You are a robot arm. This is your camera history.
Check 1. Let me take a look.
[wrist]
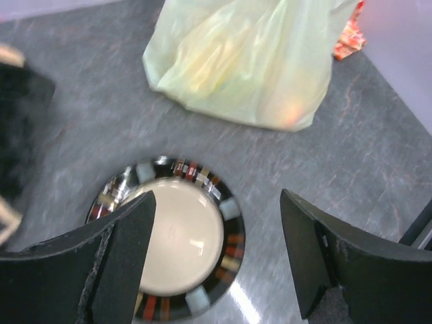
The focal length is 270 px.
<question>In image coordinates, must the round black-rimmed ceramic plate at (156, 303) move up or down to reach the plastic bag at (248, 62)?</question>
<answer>up</answer>
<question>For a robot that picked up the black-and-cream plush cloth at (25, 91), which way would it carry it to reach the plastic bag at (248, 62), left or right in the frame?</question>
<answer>right</answer>
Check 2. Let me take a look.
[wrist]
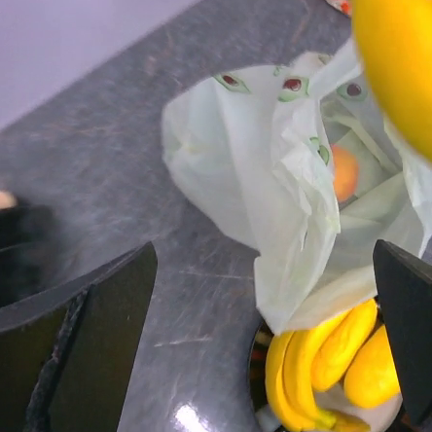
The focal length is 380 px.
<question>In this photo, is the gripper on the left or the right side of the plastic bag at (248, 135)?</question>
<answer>right</answer>
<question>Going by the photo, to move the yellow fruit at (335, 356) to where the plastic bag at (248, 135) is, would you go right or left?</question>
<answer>left</answer>
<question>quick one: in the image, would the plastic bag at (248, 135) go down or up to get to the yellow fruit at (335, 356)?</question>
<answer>down</answer>
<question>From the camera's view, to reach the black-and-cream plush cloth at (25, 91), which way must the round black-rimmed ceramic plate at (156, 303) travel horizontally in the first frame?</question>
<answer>left</answer>
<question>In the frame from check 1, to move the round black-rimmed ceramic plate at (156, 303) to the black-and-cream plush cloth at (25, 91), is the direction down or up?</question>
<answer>up</answer>
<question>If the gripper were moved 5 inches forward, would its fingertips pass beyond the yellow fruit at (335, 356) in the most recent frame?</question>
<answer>yes</answer>
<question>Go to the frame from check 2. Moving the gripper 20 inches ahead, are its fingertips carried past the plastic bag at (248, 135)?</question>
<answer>yes</answer>
